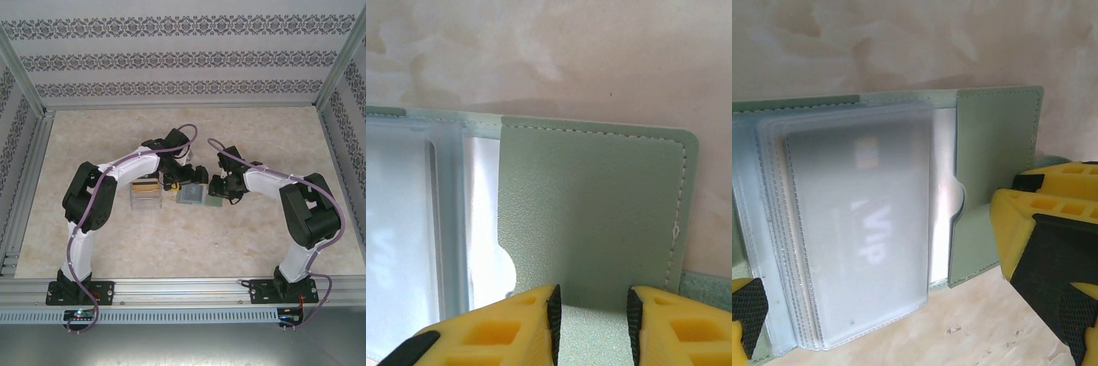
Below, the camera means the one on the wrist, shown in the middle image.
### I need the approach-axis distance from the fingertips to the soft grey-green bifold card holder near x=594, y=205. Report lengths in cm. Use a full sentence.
For the fingertips to be even with the soft grey-green bifold card holder near x=594, y=205, the arm must advance 0.9 cm.

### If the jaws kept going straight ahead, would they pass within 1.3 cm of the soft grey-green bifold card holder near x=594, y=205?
No.

